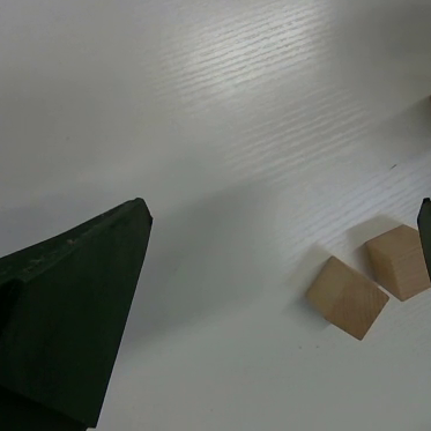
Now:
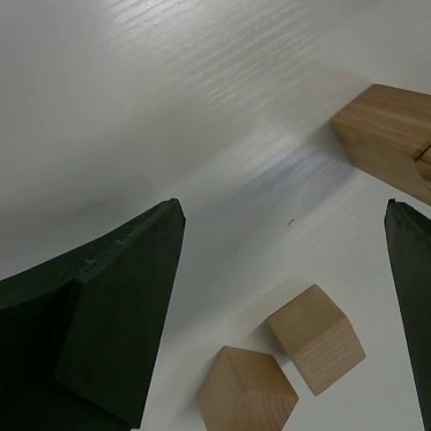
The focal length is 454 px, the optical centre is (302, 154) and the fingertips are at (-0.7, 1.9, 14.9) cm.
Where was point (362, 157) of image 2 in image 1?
out of view
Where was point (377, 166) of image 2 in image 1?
out of view
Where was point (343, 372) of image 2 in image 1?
[425, 287]
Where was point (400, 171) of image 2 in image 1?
out of view
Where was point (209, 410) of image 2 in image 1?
[318, 297]
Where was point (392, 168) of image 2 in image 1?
out of view
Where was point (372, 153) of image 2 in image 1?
out of view
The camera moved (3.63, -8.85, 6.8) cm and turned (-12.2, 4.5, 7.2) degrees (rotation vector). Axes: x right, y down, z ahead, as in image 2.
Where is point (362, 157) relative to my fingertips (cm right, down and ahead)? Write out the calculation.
Match in image 1: out of view, so can't triangulate
Depth by eye ≈ 19.9 cm
Right of the camera = (x - centre x) * depth / focal length = (362 - 302) * 19.9 / 454 = 2.6 cm
Down from the camera = (y - centre y) * depth / focal length = (157 - 154) * 19.9 / 454 = 0.1 cm
Offset = (right, down, depth) - fingertips = (2.6, 0.1, 19.9) - (-0.7, 1.9, 14.9) = (3.3, -1.8, 5.0) cm
Would closing now pinch that exact spot? no
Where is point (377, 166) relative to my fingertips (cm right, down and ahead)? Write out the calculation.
Match in image 1: out of view, so can't triangulate
Depth by eye ≈ 19.2 cm
Right of the camera = (x - centre x) * depth / focal length = (377 - 302) * 19.2 / 454 = 3.2 cm
Down from the camera = (y - centre y) * depth / focal length = (166 - 154) * 19.2 / 454 = 0.5 cm
Offset = (right, down, depth) - fingertips = (3.2, 0.5, 19.2) - (-0.7, 1.9, 14.9) = (3.9, -1.4, 4.3) cm
Would closing now pinch that exact spot? no
